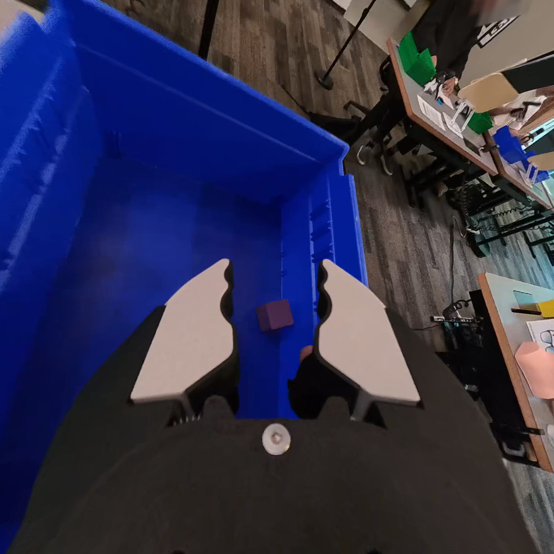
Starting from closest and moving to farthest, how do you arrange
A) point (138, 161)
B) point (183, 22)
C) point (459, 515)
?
point (459, 515), point (138, 161), point (183, 22)

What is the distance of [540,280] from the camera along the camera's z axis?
159.22 inches

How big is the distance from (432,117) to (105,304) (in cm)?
216.0

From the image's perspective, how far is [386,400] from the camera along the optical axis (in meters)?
0.061

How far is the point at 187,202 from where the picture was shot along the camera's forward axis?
233 millimetres

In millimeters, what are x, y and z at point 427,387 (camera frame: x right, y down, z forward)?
(41, 30, 64)

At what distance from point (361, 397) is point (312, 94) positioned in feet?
9.485

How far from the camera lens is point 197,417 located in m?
0.067

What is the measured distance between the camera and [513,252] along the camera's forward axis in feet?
12.491

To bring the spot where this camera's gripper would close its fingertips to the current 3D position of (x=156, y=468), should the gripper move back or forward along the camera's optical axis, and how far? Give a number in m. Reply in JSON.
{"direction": "back", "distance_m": 0.099}

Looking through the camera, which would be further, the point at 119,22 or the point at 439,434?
the point at 119,22

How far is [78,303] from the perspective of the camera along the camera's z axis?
167 millimetres

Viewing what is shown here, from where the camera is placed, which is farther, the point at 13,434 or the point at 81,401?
the point at 13,434

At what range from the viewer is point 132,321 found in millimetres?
179

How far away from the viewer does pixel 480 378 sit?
4.067 feet

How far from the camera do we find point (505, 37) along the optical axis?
164.55 inches

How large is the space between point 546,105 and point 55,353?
4.303m

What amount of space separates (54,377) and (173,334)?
0.448 ft

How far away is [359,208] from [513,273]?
3.220 meters

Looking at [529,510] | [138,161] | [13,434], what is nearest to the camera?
[13,434]

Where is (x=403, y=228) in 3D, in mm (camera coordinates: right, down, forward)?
(1287, -496, 2359)

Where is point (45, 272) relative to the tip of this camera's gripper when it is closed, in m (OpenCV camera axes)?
(-0.149, 0.005, 0.006)

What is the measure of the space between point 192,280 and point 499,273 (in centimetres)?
443.9

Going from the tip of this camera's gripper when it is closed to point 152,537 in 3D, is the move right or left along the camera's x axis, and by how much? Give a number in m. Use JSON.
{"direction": "left", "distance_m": 0.020}

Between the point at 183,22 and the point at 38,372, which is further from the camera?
the point at 183,22

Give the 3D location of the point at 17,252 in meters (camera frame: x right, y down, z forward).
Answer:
(-0.136, -0.013, 0.122)

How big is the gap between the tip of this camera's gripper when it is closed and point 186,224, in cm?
12.6
